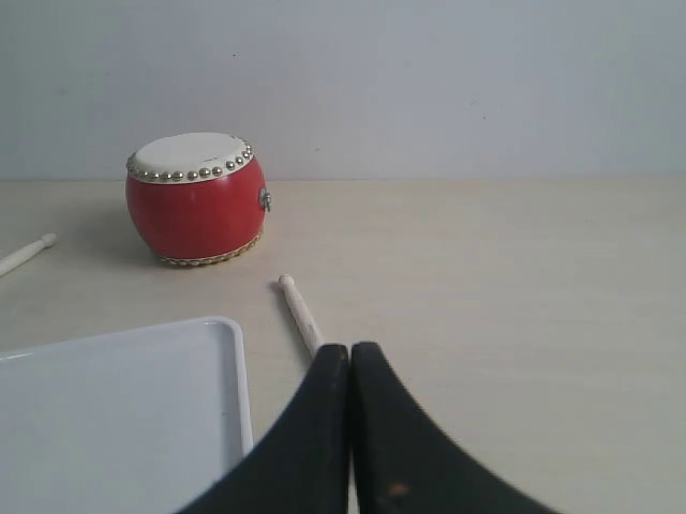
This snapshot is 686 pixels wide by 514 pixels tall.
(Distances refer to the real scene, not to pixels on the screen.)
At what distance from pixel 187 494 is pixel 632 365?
1.050ft

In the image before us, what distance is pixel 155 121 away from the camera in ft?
2.30

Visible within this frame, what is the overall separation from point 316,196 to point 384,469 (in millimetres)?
613

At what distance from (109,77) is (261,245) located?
0.32 meters

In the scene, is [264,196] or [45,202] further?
[45,202]

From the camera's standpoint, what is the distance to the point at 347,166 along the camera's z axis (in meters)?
0.70

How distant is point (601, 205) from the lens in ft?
2.02

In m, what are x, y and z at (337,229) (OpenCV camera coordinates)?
(-0.004, -0.008, 0.594)

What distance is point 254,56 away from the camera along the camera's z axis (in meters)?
0.64

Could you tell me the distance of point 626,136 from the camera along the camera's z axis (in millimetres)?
643

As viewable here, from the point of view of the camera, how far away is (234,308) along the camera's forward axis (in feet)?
1.56

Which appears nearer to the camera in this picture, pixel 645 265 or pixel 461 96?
pixel 645 265

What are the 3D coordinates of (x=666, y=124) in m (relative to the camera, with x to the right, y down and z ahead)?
(0.384, -0.132, 0.630)

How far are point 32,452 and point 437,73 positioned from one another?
0.54m

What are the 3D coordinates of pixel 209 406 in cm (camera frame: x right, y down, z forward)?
(-9.3, 12.0, 37.5)

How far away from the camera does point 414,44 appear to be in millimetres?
612

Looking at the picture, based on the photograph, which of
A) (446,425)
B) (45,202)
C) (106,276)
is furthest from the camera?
(45,202)

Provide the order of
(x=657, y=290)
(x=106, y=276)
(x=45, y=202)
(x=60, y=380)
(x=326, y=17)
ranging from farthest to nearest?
(x=45, y=202), (x=326, y=17), (x=106, y=276), (x=657, y=290), (x=60, y=380)

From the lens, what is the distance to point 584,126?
2.105ft

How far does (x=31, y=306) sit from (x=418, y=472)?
1.700 ft

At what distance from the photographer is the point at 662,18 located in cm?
56.8

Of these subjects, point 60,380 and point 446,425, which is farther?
point 60,380

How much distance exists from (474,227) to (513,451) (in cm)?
29.2
